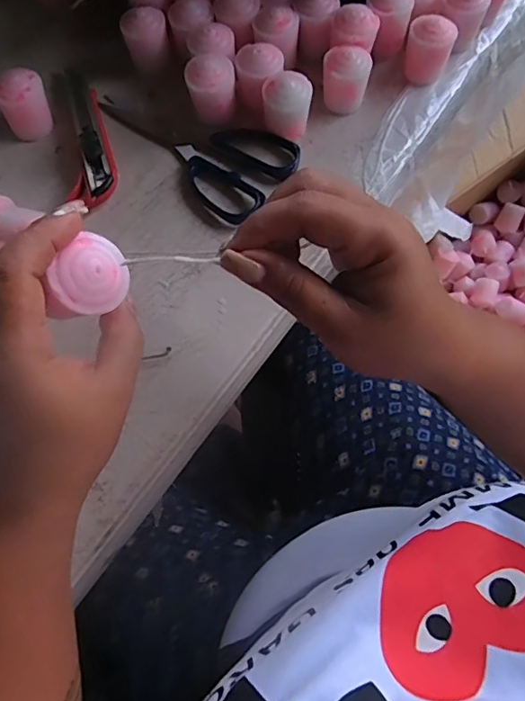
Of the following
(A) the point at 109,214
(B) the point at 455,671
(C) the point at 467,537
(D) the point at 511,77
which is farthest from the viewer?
(D) the point at 511,77

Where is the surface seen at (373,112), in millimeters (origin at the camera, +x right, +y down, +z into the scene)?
(93, -200, 428)

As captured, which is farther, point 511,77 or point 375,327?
point 511,77

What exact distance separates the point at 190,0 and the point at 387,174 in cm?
22.4

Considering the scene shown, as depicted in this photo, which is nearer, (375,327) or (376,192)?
(375,327)

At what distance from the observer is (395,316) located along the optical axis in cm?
21.3

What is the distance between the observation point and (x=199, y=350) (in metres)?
0.36

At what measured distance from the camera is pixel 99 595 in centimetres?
44.8

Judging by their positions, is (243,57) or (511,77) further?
(511,77)

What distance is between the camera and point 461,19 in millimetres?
416

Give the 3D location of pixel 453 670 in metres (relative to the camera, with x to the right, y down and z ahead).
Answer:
(0.070, 0.117, 0.186)

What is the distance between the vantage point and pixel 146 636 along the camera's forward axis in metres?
0.42

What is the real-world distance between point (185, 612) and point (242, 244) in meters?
0.34

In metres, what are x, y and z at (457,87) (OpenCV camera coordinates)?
(0.169, -0.228, 0.442)

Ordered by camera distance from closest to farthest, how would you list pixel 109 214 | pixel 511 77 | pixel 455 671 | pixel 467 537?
pixel 455 671 < pixel 467 537 < pixel 109 214 < pixel 511 77

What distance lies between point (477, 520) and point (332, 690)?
91mm

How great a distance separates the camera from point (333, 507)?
0.43m

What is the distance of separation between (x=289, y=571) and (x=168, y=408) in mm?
163

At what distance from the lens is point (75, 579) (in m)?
0.32

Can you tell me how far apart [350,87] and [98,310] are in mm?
295

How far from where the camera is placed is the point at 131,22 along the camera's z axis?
0.42 metres

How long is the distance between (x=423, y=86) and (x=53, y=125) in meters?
0.32

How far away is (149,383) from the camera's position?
1.142 ft
